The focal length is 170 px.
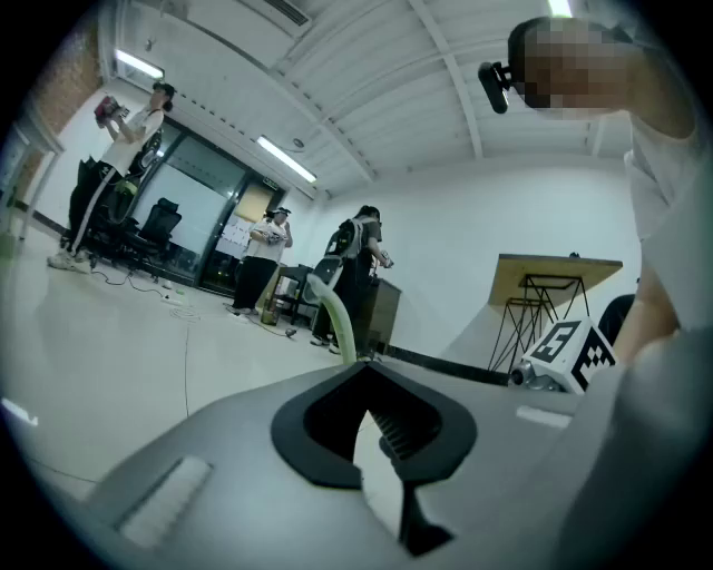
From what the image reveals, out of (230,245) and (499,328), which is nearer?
(499,328)

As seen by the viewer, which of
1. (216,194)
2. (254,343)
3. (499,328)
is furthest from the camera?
(216,194)

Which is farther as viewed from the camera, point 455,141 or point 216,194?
point 216,194

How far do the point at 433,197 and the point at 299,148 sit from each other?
257.4 cm

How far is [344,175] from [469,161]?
89.76 inches

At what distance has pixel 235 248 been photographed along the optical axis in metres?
2.90

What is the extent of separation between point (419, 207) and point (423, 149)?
3.371 ft

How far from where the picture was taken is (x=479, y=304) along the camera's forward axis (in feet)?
4.42

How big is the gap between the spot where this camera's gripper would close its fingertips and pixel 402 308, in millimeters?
1776

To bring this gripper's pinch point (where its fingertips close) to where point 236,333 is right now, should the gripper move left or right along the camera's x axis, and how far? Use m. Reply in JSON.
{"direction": "left", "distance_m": 0.892}

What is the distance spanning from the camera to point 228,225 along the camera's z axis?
275.7 centimetres

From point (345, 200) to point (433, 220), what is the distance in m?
2.01

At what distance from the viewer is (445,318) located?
4.933 feet

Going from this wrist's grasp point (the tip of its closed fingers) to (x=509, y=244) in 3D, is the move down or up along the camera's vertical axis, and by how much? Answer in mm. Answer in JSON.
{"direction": "up", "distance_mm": 419}

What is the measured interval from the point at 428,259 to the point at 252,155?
3787 mm

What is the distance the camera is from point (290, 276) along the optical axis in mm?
2784

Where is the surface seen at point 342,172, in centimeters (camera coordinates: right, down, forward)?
(-35.4, -219.7, 299.0)

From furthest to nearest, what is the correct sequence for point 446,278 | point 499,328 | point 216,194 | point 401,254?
point 216,194 → point 401,254 → point 446,278 → point 499,328

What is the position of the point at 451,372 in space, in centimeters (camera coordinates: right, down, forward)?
(81.9, 81.5, 129.2)

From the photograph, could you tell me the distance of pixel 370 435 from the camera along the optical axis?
0.41m

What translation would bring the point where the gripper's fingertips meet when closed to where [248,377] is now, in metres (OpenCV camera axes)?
(-0.450, 0.330, 0.432)

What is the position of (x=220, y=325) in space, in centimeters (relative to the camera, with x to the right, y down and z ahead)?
(-104.9, 32.8, 102.1)

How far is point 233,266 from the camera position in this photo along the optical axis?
289.4cm

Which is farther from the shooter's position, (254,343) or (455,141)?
(455,141)

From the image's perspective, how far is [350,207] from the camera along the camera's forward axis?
303.0 centimetres

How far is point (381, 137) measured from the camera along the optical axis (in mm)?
2097

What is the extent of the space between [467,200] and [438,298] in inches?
48.84
